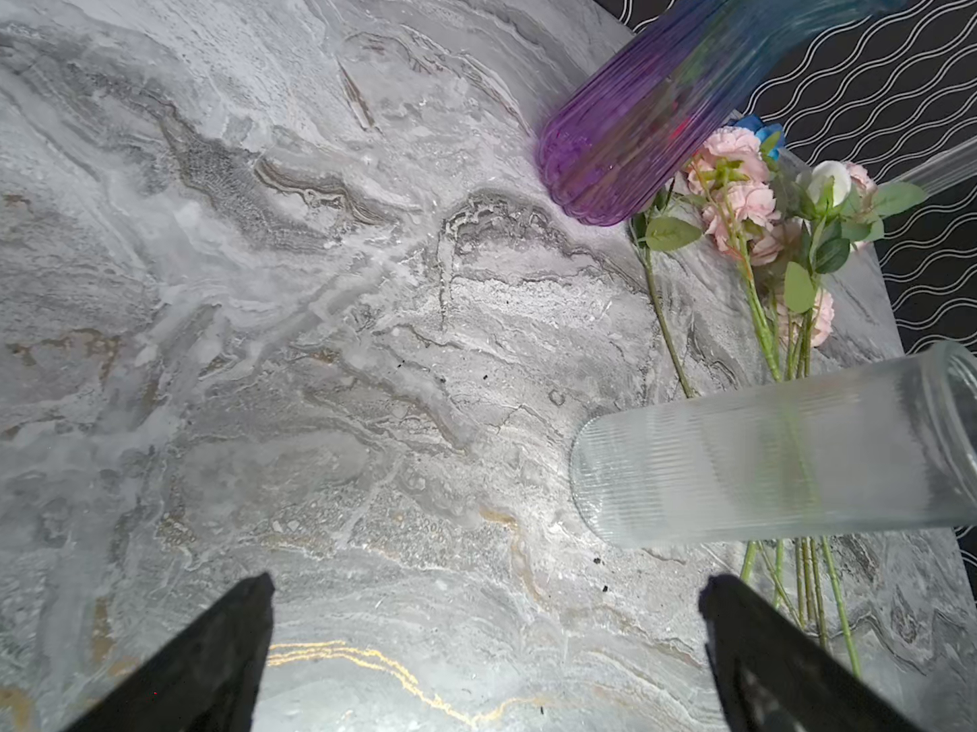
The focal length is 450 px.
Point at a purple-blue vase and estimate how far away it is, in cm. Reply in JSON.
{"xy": [639, 118], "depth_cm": 31.4}
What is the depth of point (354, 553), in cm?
23.3
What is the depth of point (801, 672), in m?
0.07
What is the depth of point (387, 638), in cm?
22.9
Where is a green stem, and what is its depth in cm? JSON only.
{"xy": [832, 570], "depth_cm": 39.1}
